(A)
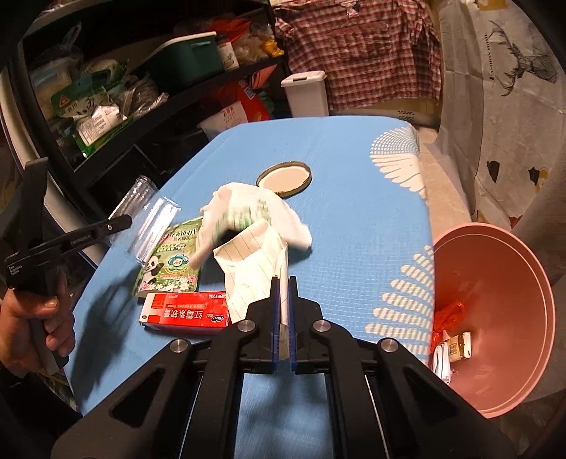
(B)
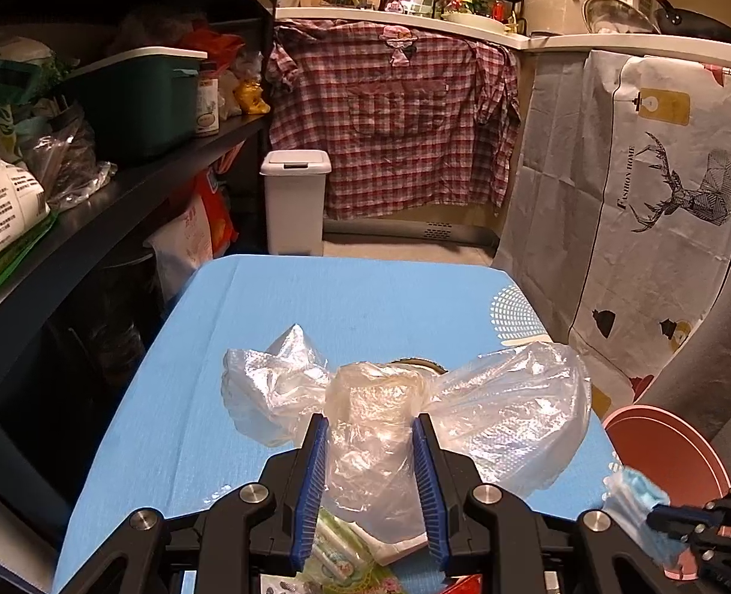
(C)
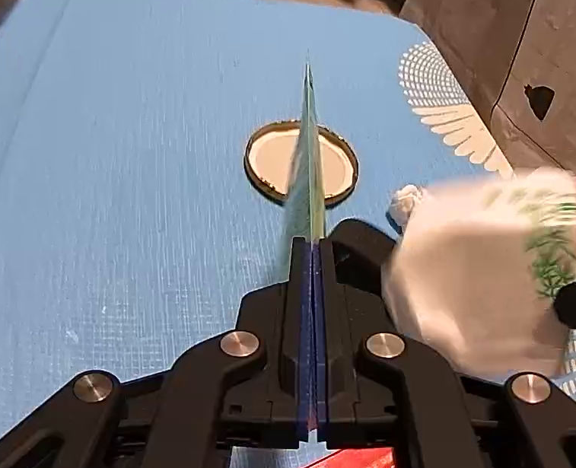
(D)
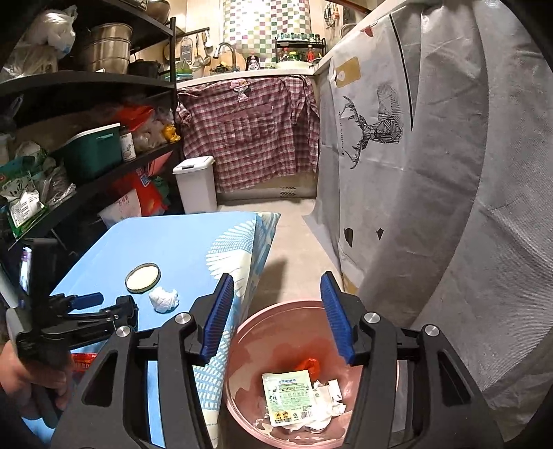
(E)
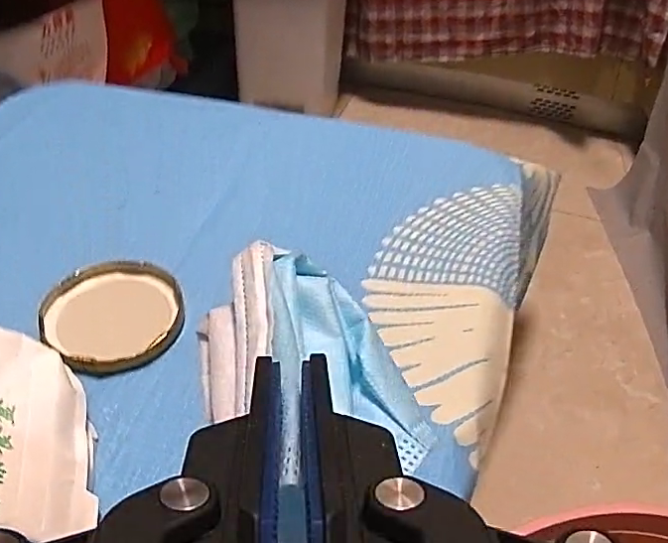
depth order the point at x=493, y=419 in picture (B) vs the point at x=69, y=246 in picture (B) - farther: point at x=69, y=246 in picture (B)
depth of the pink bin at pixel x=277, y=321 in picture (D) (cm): 33.6
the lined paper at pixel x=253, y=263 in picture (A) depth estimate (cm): 14.8
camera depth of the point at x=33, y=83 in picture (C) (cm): 31.4
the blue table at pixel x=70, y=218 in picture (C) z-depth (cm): 25.7
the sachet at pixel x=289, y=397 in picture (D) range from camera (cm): 31.3
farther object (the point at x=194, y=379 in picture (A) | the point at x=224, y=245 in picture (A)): point at x=224, y=245 in picture (A)
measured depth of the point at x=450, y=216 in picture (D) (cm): 20.9
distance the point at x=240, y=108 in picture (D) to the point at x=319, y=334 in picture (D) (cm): 113.8
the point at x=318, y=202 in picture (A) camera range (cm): 25.7
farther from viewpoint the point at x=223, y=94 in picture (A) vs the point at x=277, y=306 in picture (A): point at x=223, y=94 in picture (A)
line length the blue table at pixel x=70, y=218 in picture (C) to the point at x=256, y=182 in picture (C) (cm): 12.1
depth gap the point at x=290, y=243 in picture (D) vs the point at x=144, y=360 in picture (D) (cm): 91.1
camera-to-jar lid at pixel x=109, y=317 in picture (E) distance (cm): 30.5
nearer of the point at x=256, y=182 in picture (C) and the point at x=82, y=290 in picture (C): point at x=82, y=290 in picture (C)
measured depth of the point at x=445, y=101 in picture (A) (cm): 64.0
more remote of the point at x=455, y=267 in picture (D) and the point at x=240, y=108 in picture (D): point at x=240, y=108 in picture (D)
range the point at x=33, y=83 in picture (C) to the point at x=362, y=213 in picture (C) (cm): 26.9
